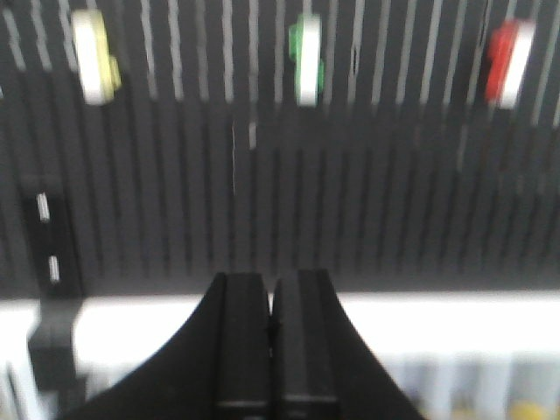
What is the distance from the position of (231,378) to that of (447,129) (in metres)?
0.28

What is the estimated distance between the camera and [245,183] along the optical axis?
0.31 meters

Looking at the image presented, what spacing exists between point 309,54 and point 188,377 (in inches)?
9.12

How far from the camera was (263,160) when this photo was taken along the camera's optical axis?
30.8cm

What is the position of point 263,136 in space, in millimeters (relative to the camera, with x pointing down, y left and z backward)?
(-39, 5, -302)

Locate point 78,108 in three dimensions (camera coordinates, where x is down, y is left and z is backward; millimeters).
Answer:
(-56, 127, -287)

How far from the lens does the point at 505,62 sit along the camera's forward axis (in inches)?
10.84

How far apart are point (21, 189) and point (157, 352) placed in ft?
0.90

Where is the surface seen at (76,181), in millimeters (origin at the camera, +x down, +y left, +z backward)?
(-8, 136, -304)

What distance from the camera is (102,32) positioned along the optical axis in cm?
27.2

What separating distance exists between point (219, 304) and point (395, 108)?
243 mm

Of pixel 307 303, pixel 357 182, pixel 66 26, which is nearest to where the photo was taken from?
pixel 307 303

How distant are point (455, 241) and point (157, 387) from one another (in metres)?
0.32

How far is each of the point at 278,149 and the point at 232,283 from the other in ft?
0.68

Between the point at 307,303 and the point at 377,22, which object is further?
the point at 377,22

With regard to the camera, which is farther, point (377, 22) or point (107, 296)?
point (107, 296)

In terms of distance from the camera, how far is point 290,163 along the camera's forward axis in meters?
0.31

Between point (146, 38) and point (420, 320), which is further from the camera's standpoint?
point (420, 320)

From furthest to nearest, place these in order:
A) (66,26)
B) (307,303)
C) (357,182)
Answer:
1. (357,182)
2. (66,26)
3. (307,303)

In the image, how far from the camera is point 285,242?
332mm

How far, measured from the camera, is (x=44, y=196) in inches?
12.00

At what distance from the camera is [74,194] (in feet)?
1.01

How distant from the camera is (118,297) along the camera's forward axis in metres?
0.34
